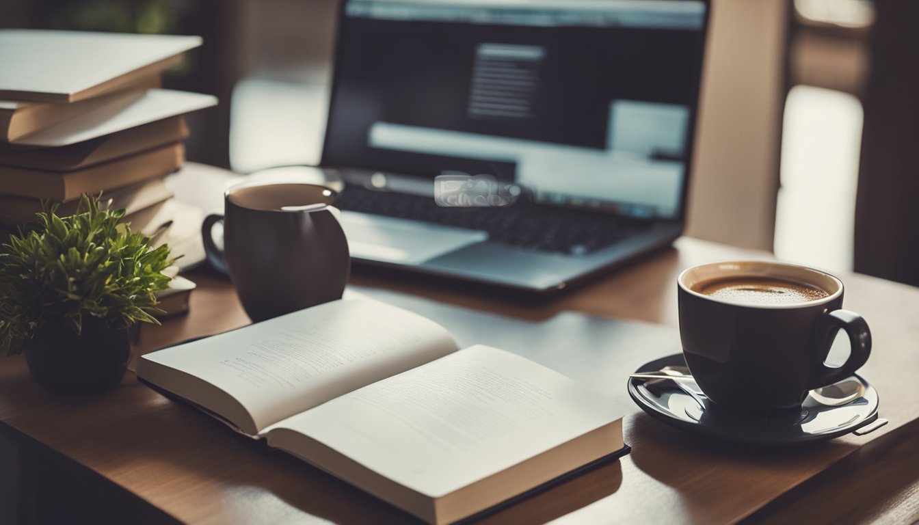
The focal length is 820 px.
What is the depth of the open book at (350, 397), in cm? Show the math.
Opposite edges: (137, 366), (625, 445)
Physical size ~ 30.7 cm
Size in the image = sqrt((625 - 137)**2 + (445 - 366)**2) = 494 px
Distance = focal length * physical size / size in the image = 820 * 30.7 / 494 = 51.0 cm
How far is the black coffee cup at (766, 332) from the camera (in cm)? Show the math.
Opposite edges: (679, 338), (872, 338)
Physical size ~ 12.1 cm
Size in the image = 872 - 679 = 193 px
Distance = focal length * physical size / size in the image = 820 * 12.1 / 193 = 51.4 cm
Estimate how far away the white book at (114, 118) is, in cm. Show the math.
Opposite edges: (14, 145), (203, 94)
Physical size ~ 17.5 cm
Size in the image = sqrt((203 - 14)**2 + (145 - 94)**2) = 196 px
Distance = focal length * physical size / size in the image = 820 * 17.5 / 196 = 73.2 cm
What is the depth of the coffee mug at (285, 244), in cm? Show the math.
Opposite edges: (205, 252), (349, 252)
Physical size ~ 11.8 cm
Size in the image = 349 - 205 = 144 px
Distance = focal length * physical size / size in the image = 820 * 11.8 / 144 = 67.2 cm
